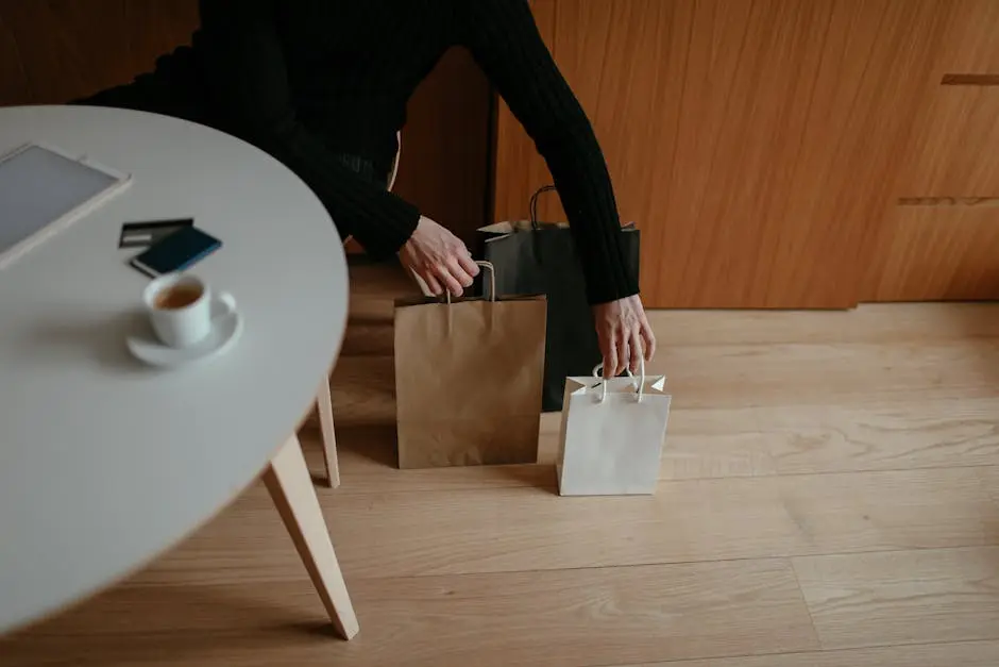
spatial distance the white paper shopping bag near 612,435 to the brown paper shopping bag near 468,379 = 0.24m.
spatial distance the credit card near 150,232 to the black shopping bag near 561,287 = 0.78m.
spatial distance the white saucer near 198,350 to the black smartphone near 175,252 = 0.16m.
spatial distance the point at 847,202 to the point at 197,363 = 1.35m.
